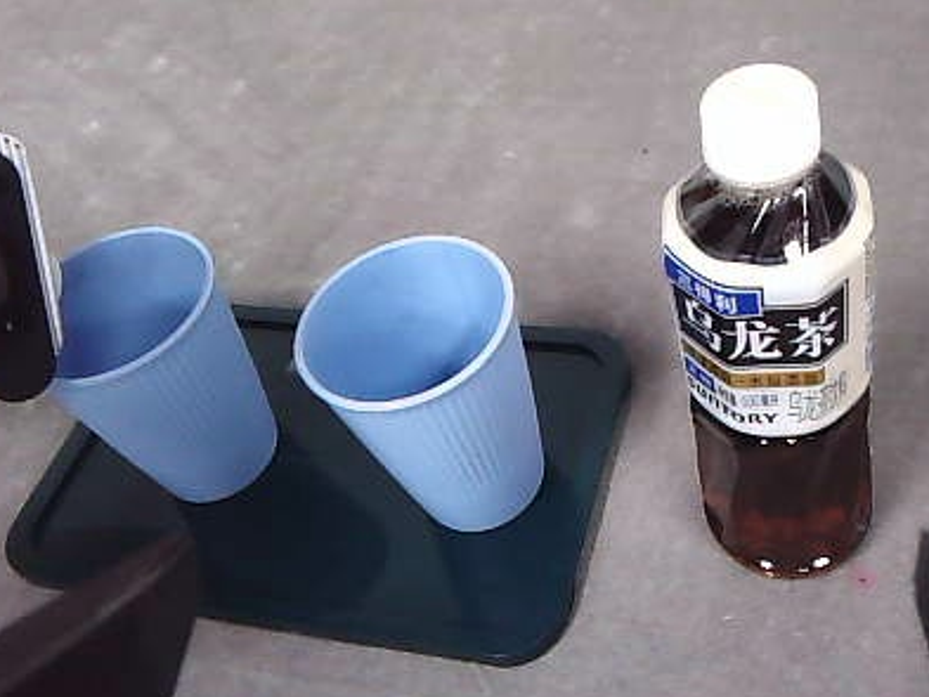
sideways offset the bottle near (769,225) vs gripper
Right 5.5 centimeters.
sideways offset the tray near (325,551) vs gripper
Left 9.7 centimeters.
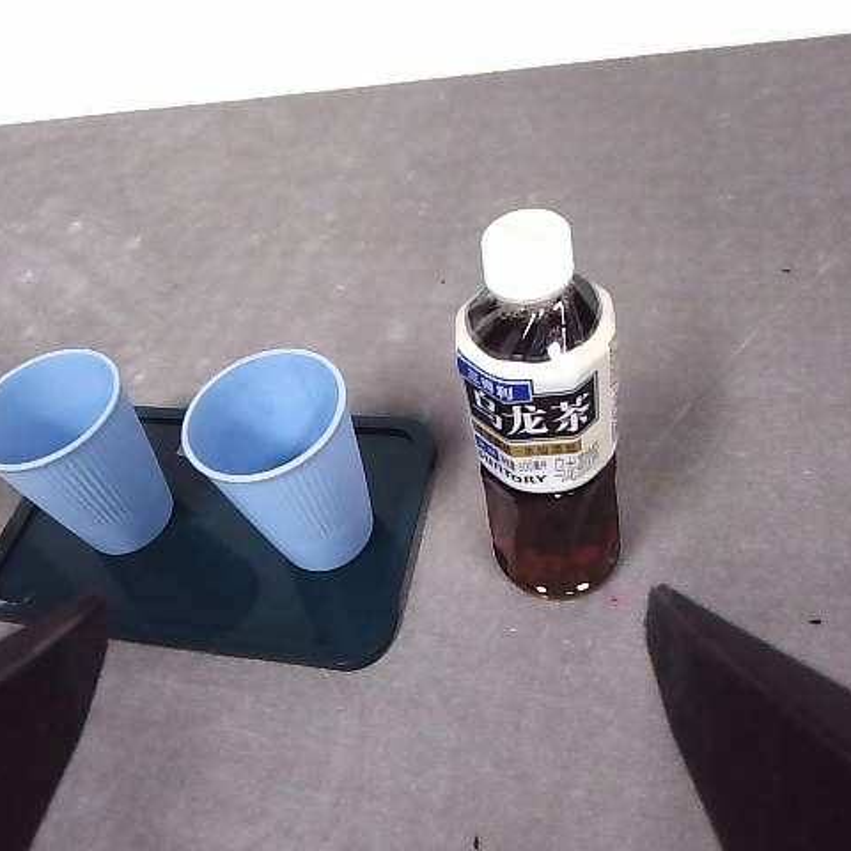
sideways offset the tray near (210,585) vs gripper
Left 9.3 centimeters.
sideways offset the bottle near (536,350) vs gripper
Right 5.5 centimeters.
